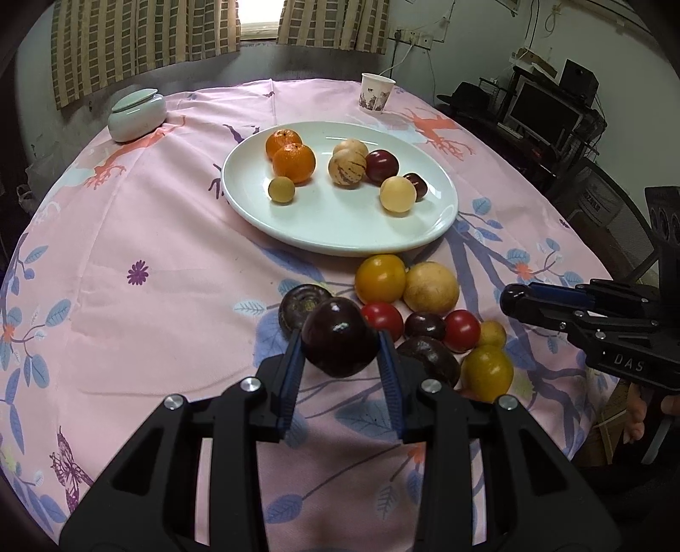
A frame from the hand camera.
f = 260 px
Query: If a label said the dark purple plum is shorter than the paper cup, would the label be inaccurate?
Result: no
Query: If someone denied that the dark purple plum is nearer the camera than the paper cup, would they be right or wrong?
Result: wrong
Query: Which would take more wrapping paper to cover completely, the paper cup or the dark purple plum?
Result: the paper cup
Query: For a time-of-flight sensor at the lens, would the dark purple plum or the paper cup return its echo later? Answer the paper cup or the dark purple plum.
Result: the paper cup
